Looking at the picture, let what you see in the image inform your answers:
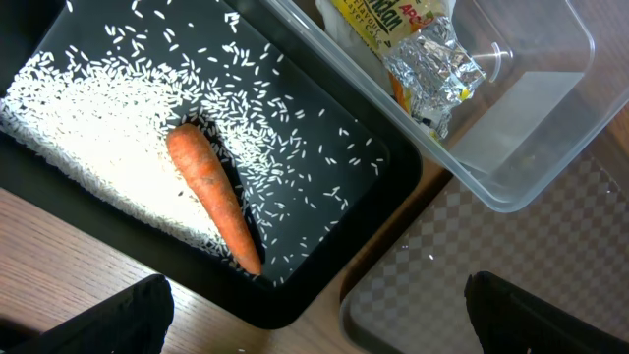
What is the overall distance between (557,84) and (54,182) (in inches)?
14.31

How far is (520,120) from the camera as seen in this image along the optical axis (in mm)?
227

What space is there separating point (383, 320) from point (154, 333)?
27.8cm

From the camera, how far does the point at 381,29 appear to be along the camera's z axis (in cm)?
22.2

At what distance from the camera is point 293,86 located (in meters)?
0.242

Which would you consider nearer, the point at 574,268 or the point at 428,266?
the point at 428,266

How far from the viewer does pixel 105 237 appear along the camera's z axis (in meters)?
0.221

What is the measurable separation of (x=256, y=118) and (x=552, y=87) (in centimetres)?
21.4

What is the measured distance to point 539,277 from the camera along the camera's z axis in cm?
33.7

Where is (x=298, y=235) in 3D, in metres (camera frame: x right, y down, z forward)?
(-0.016, 0.050, 0.280)

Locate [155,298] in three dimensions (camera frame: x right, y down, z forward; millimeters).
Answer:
(-46, 34, 90)

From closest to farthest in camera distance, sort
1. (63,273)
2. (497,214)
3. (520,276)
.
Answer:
(63,273) < (497,214) < (520,276)

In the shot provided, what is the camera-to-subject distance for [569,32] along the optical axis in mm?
203

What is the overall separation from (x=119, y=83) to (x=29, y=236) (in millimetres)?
145

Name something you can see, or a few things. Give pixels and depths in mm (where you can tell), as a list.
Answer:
- shallow black rectangular tray (383, 187): 273 mm
- small orange carrot (211, 207): 238 mm
- clear rectangular plastic tub (550, 147)
- loose white rice grains (89, 139): 230 mm

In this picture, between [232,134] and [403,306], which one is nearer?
[232,134]

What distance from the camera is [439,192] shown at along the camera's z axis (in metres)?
0.290

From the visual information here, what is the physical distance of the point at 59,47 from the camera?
0.694 feet
